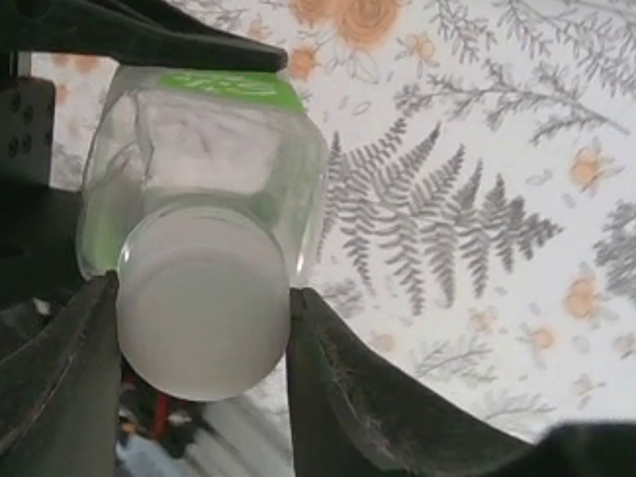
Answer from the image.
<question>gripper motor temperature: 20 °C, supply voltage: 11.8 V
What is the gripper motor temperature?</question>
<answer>20 °C</answer>
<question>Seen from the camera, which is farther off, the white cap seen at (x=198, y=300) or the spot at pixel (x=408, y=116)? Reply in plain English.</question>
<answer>The farther one is the spot at pixel (x=408, y=116).</answer>
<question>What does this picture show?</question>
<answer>A robot gripper is holding a clear plastic container with a white lid above a floral-patterned surface.</answer>
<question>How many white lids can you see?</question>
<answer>There is one white lid.</answer>
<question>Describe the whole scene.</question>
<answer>Dark gripper fingers surround a clear container that has a white round lid and a bit of bright green on it. Behind it is a pale surface printed with grey ferns, sprigs and orange flowers. Some blurry parts with a touch of red show near the bottom left.</answer>
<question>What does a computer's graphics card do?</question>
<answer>It produces the images that are shown on the screen.</answer>
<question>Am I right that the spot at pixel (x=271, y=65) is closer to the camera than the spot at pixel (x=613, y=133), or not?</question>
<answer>yes</answer>
